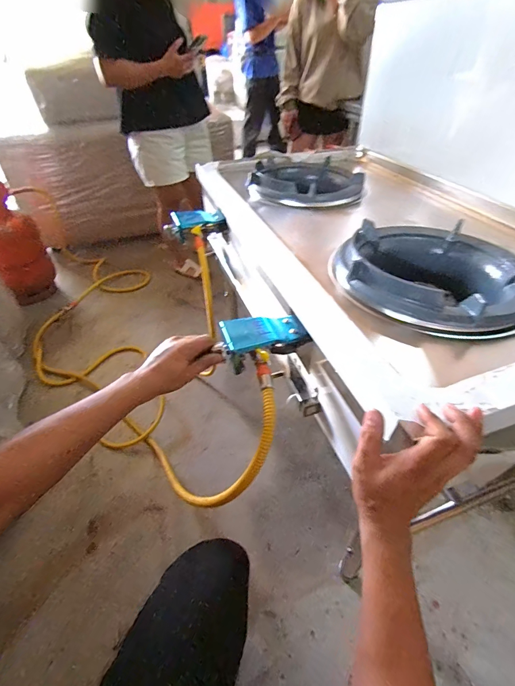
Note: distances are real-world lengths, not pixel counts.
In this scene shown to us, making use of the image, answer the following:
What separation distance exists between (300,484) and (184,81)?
5.363 ft

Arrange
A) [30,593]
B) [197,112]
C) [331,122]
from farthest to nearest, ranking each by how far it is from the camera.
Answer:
1. [331,122]
2. [197,112]
3. [30,593]

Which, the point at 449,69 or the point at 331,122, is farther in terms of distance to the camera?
the point at 331,122

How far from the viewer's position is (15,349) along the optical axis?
1504mm

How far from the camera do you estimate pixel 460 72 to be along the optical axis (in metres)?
0.994

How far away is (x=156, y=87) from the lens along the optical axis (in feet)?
4.541

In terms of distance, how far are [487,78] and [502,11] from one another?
0.136m

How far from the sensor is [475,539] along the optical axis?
903 millimetres

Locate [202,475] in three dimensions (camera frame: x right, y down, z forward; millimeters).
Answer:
(-174, 419, 1087)

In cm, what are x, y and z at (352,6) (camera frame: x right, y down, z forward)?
(46.4, -164.6, 167.7)

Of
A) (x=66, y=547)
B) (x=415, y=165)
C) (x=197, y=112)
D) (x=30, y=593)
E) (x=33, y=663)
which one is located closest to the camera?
(x=33, y=663)

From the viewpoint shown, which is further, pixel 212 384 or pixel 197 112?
pixel 197 112

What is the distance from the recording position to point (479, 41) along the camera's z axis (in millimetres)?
929

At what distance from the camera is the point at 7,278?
5.300ft

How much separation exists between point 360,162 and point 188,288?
3.701ft

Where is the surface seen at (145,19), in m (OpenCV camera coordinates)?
(-0.406, -1.170, 1.241)

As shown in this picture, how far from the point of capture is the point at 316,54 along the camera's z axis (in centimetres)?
185.8

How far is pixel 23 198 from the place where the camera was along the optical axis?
194.8 centimetres

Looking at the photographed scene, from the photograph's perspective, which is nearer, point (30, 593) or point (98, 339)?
point (30, 593)

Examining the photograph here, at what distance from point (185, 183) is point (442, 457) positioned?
6.077 feet

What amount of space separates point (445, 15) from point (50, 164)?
2092 mm

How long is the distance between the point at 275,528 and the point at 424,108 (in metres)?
1.377

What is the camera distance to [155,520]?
0.982 m
